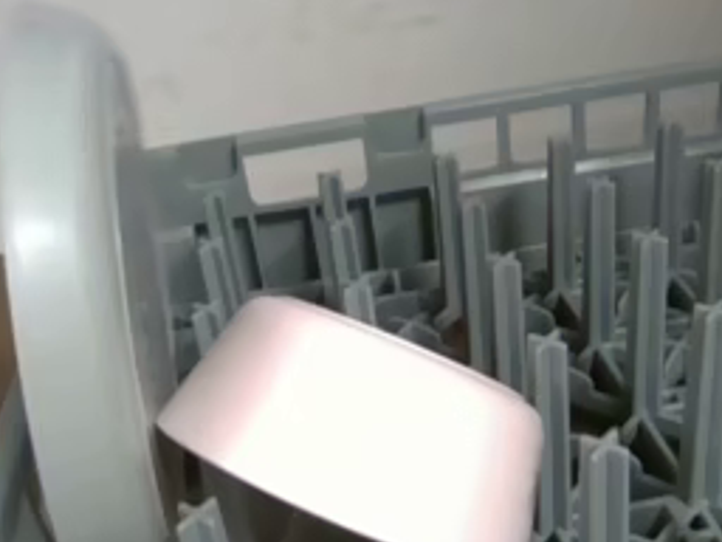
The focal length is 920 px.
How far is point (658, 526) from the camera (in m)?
0.319
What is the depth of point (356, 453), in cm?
23.1
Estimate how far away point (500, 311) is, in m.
0.334
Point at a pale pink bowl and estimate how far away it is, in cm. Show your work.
Pixel: (334, 413)
Endpoints: (204, 361), (531, 501)
Size in pixels = √((531 - 204)² + (501 - 361)²) = 356 px
Physical size ≈ 10.0 cm
Depth = focal length · physical size / size in pixels = 920 · 10.0 / 356 = 25.8 cm
